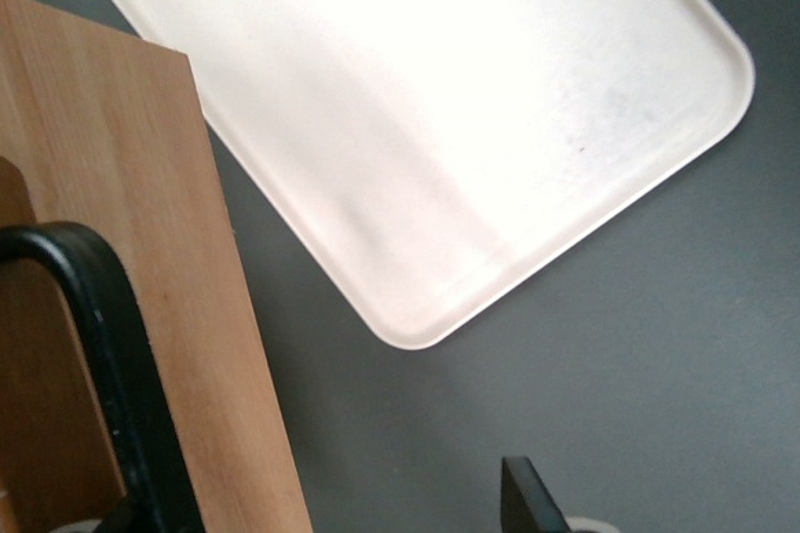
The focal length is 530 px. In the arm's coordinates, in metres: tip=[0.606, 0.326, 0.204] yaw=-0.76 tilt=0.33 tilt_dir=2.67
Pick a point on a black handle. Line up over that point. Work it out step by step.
Black handle: pixel (134, 395)
Where the gripper would land: (459, 295)
Gap right in the picture ≈ -0.026 m
Gap up in the picture ≈ 0.040 m (as if seen from straight overhead; perspective puts the point's pixel below the landing spot)
Picture right, in the arm's axes = (cos(yaw), sin(yaw)) = (cos(-0.76), sin(-0.76)) = (0.725, -0.689)
Picture up, in the arm's axes = (-sin(yaw), cos(yaw)) = (0.689, 0.725)
Move = gap right × picture right + gap up × picture up = -0.026 × (0.725, -0.689) + 0.040 × (0.689, 0.725) = (0.009, 0.047) m
New position = tip + move = (0.606, 0.326) + (0.009, 0.047) = (0.615, 0.373) m
Length of the move = √(0.009² + 0.047²) = 0.048 m
Already lined up (within 0.02 m)? 0.048 ≥ 0.02, so no
